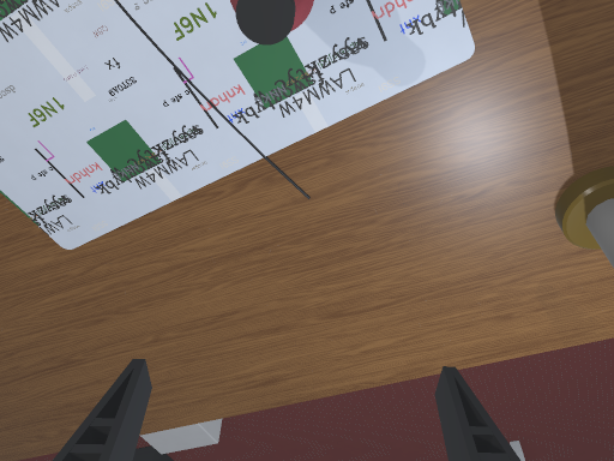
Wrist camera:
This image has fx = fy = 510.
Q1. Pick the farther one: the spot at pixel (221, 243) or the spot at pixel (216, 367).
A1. the spot at pixel (216, 367)

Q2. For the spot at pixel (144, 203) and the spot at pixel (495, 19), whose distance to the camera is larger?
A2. the spot at pixel (144, 203)

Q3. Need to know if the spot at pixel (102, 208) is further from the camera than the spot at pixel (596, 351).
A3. no

